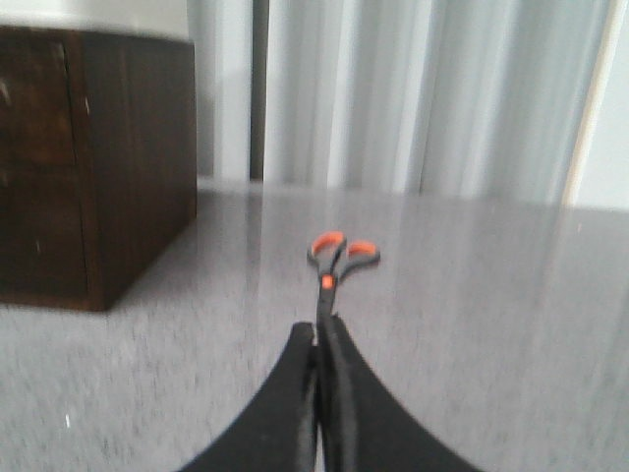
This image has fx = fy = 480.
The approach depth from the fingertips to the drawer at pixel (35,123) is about 244 mm.
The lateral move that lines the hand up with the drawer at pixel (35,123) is 197 mm left.
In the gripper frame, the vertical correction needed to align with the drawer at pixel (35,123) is 18 mm up.
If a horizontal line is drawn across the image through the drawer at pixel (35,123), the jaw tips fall below it.
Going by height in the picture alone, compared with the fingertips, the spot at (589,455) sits lower.
